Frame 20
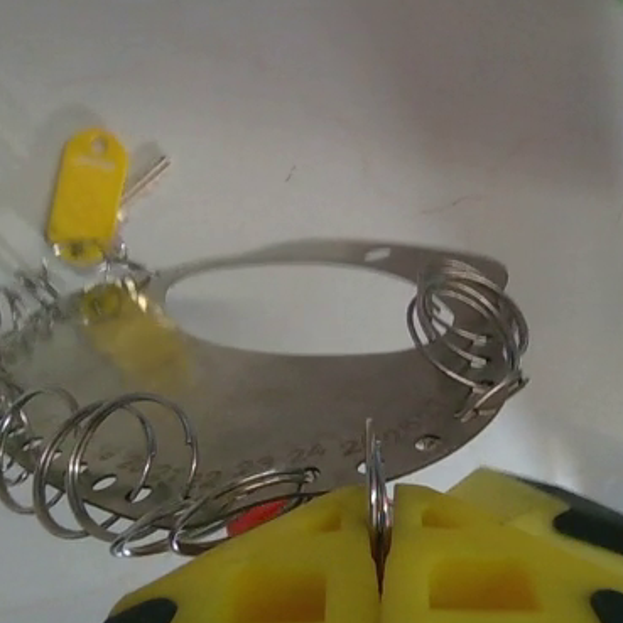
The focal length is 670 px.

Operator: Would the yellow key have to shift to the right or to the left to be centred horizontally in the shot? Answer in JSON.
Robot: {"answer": "right"}
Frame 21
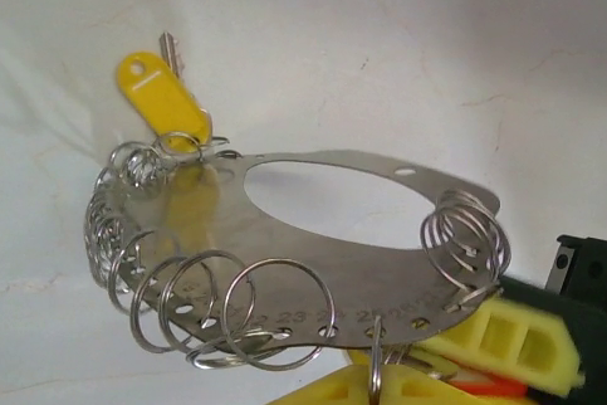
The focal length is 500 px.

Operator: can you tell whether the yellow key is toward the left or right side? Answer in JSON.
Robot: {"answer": "left"}
